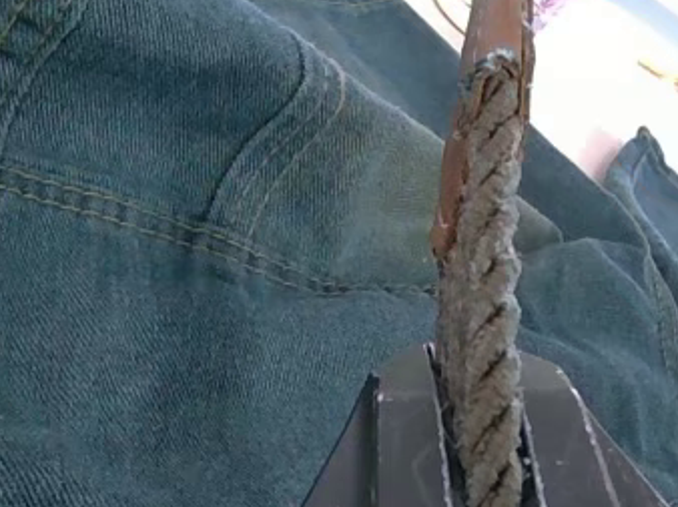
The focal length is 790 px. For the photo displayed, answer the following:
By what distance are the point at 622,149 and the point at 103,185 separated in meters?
0.353

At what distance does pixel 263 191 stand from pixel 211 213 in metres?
0.017

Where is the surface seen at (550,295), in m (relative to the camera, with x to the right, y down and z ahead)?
(0.073, 0.014, 0.268)

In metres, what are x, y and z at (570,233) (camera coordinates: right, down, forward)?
(0.093, -0.008, 0.315)

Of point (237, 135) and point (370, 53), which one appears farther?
point (370, 53)

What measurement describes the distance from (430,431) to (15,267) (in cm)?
12.3

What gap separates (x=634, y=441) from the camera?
24.4 cm

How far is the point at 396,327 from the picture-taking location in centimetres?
21.7

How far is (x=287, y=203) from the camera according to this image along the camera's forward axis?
217mm

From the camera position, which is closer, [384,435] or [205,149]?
[384,435]

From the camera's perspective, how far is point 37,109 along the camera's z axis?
0.596ft

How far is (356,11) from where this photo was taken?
1.176 ft

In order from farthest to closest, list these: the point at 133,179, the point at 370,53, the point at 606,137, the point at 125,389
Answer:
the point at 606,137 > the point at 370,53 > the point at 133,179 > the point at 125,389

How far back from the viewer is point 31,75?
0.583 feet

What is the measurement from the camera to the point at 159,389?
0.166m

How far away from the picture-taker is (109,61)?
17.9 cm

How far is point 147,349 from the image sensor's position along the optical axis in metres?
0.171

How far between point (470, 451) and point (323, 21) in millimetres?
299

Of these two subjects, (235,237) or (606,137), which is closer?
(235,237)

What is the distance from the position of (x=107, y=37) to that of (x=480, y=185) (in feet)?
0.399

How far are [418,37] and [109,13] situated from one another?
21.6cm

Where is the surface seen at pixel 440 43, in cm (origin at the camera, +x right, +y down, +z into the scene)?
(4.7, -9.6, 36.8)

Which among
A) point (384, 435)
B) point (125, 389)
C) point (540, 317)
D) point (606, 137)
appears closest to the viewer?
point (384, 435)
